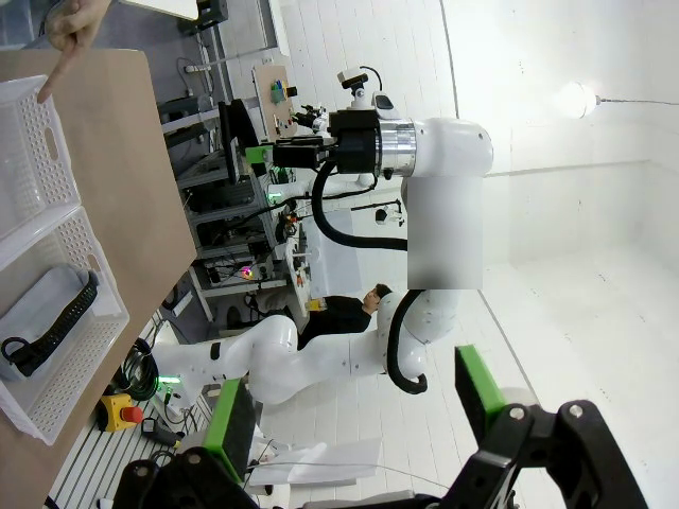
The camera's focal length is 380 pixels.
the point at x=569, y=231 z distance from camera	373.2 centimeters.
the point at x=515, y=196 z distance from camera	365.5 centimeters.
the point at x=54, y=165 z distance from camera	44.2 centimeters.
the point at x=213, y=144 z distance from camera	313.9 centimeters.
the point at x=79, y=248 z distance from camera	50.8 centimeters.
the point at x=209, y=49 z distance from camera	318.2 centimeters.
